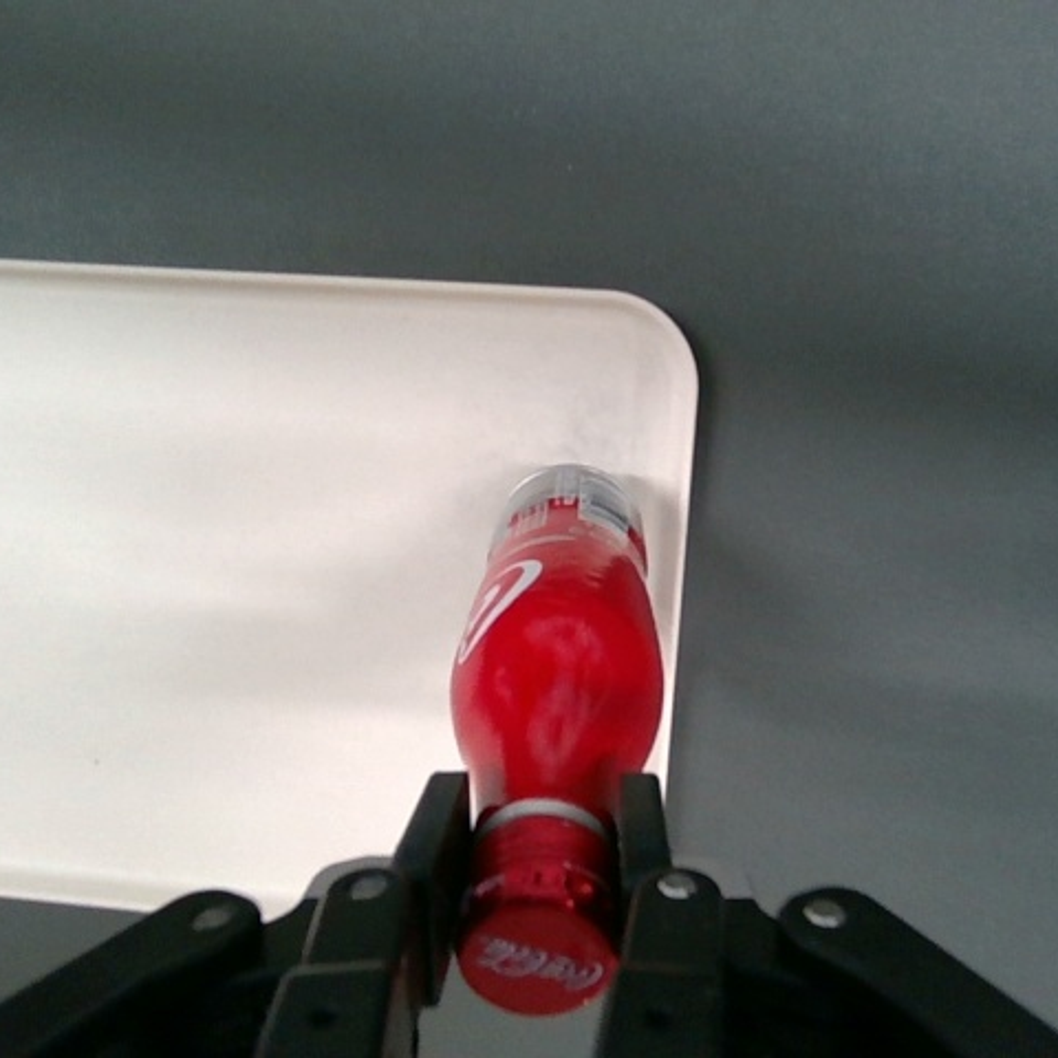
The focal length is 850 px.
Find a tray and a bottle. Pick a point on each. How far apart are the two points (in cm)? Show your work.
Tray: at (201, 574), depth: about 34.4 cm
Bottle: at (554, 662), depth: about 17.7 cm
Difference across the image: about 15.0 cm
Depth difference = 34.4 - 17.7 = 16.7 cm
Total distance = sqrt(difference across the image^2 + depth difference^2) = sqrt(15.0^2 + 16.7^2) = 22.4 cm
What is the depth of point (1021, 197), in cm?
30.1
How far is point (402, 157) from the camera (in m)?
0.312
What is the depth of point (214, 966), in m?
0.101
